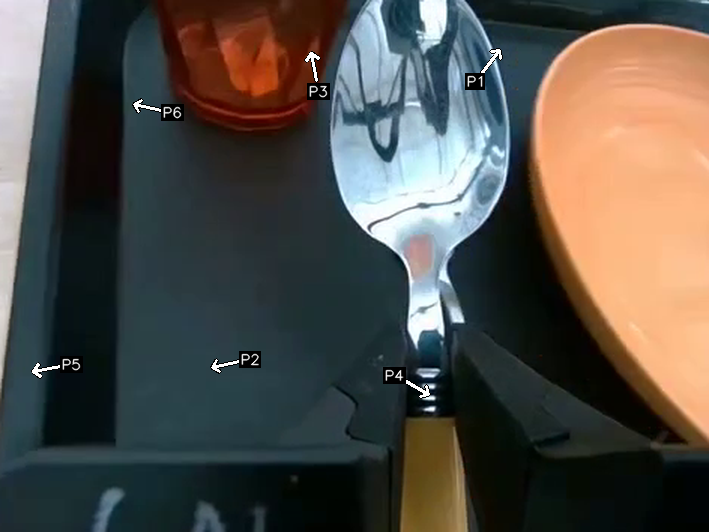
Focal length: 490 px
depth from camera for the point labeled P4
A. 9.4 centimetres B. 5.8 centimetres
A
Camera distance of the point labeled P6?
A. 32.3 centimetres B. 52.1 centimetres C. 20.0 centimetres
C
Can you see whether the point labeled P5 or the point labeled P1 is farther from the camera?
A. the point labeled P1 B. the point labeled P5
A
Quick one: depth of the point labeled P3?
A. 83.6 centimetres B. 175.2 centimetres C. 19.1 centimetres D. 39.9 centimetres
C
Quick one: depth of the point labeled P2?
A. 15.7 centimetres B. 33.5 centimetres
A
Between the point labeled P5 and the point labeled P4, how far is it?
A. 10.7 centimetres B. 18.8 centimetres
A
